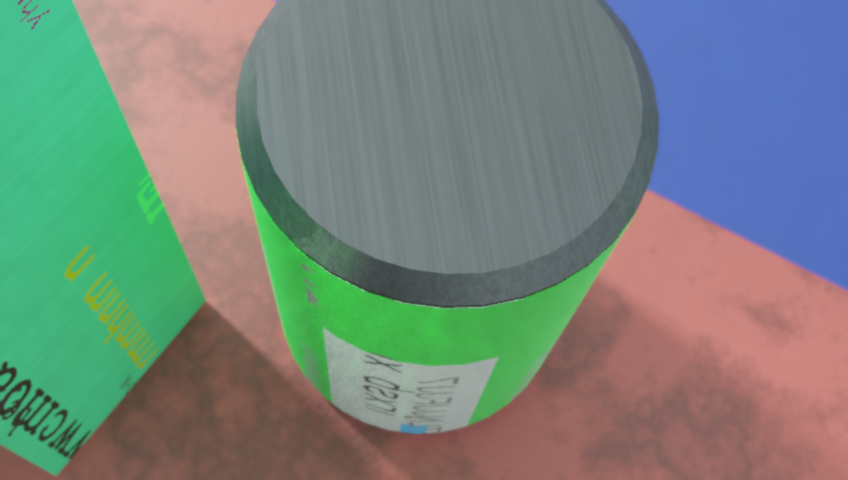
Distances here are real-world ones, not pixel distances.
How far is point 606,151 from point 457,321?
38mm

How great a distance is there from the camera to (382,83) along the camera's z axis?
0.560ft

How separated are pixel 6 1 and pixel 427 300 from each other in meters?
0.075

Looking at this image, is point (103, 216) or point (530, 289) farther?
point (103, 216)

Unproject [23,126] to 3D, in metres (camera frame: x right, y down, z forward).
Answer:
(-0.061, -0.017, 0.152)

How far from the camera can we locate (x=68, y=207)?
178 mm

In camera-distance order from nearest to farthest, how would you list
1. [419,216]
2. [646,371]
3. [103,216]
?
[419,216] < [103,216] < [646,371]

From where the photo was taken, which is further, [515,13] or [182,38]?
[182,38]

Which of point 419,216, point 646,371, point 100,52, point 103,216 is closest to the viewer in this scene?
point 419,216

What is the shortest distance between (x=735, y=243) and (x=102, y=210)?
177mm

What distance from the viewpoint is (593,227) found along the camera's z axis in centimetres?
16.3

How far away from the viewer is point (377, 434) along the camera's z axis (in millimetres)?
258

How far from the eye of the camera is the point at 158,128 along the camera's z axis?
0.288 meters

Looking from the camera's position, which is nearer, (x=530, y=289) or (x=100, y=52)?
(x=530, y=289)

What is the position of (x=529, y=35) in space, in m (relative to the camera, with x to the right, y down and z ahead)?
(0.019, -0.036, 0.176)

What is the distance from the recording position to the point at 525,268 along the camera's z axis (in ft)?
0.525

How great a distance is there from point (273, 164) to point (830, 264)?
3.632 feet

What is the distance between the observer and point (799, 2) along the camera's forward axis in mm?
1293

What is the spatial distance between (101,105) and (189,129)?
0.122 meters

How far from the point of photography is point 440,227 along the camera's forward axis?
0.161 metres

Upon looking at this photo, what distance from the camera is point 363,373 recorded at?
21.0cm

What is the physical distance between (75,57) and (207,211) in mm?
127

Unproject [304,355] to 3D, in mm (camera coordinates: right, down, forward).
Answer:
(-28, 27, 235)
